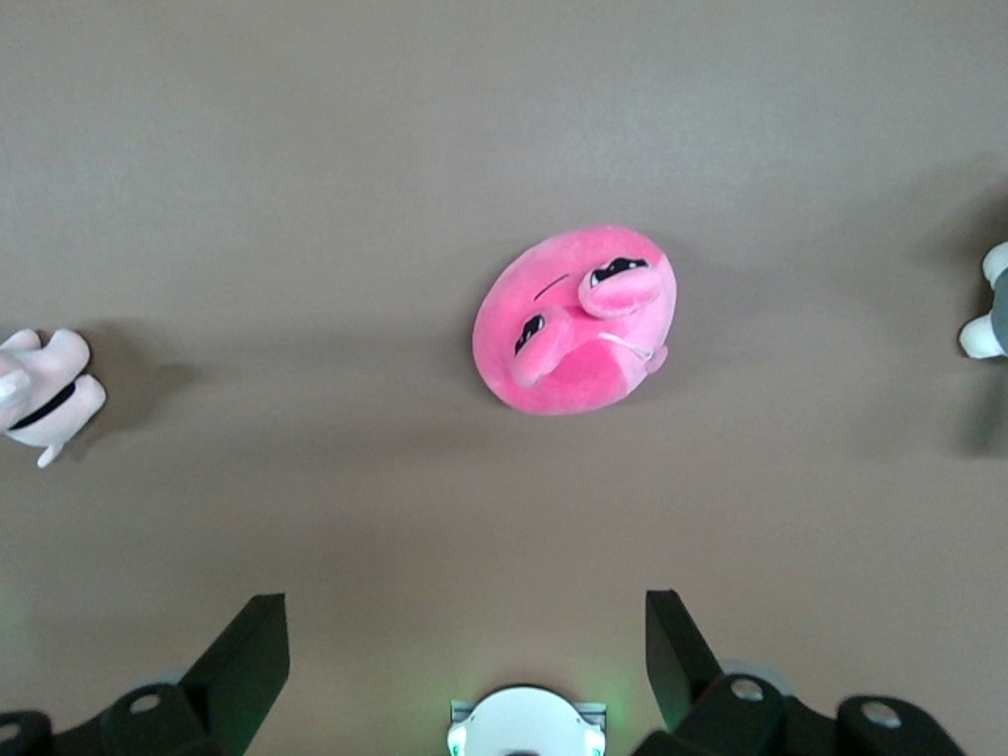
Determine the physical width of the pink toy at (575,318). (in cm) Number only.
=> 17.1
